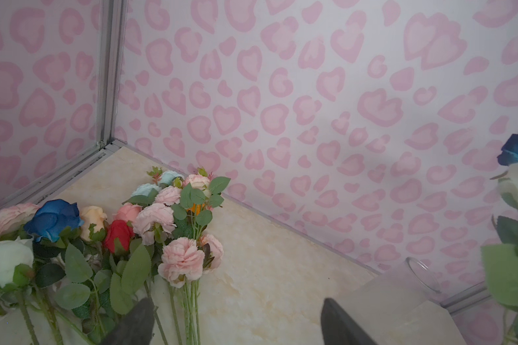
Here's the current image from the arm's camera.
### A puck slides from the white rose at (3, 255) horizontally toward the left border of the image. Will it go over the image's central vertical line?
no

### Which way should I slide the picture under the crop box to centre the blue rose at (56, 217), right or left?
right

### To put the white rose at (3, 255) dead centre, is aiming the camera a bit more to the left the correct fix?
yes

